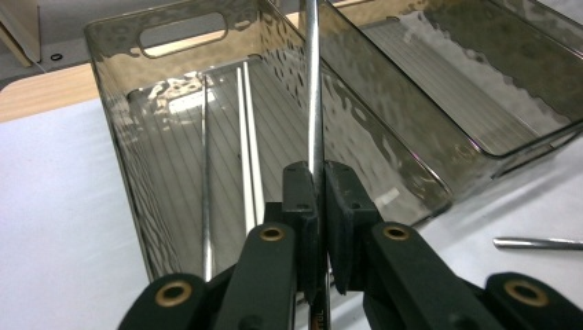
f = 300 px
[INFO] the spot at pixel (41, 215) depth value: 22.5cm
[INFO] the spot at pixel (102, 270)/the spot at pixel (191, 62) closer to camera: the spot at pixel (102, 270)
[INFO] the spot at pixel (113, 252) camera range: 21.2cm
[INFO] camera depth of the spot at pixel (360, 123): 20.9cm
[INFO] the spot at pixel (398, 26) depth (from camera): 39.0cm
